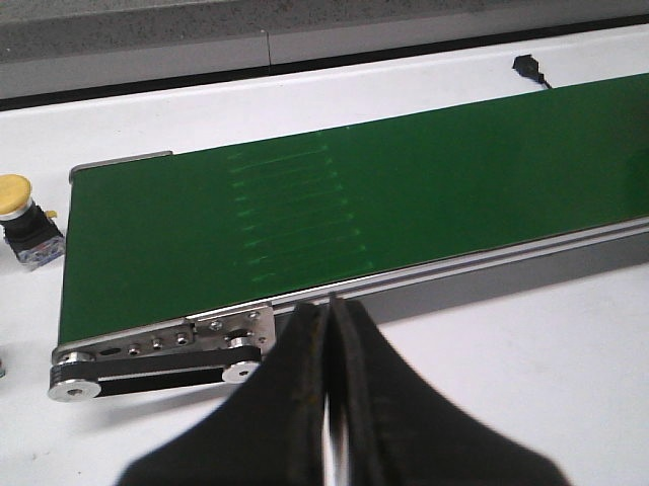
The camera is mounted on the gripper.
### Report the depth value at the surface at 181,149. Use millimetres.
506mm

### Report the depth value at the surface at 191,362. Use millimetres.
312mm

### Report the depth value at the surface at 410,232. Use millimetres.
354mm

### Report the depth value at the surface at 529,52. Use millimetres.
618mm

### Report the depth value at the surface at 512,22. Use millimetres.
616mm

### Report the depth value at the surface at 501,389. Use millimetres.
356mm

